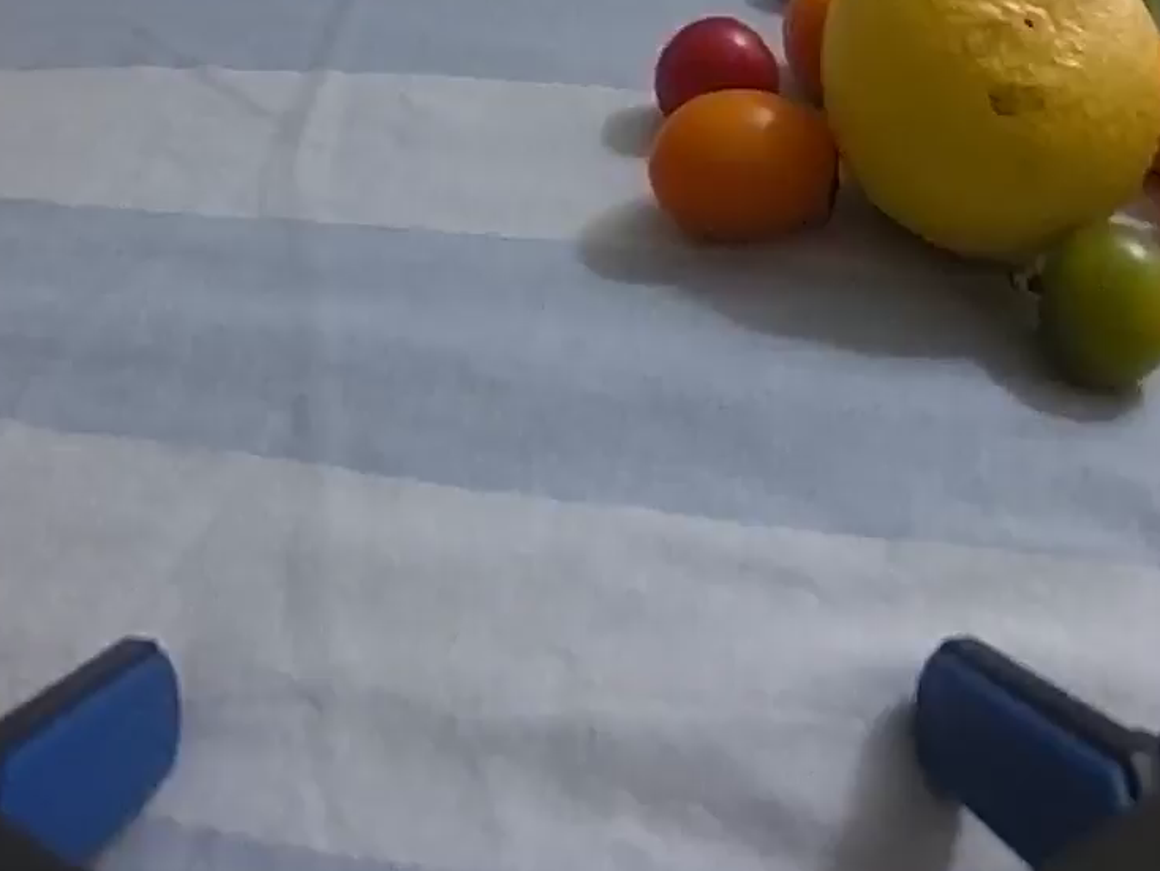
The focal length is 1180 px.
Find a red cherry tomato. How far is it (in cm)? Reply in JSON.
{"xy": [715, 51], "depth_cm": 23.2}
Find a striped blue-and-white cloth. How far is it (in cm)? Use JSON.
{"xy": [188, 250], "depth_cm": 21.6}
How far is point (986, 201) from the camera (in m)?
0.19
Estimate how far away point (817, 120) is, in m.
0.21
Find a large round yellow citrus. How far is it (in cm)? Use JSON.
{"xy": [996, 79], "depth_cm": 17.9}
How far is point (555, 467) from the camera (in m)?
0.18
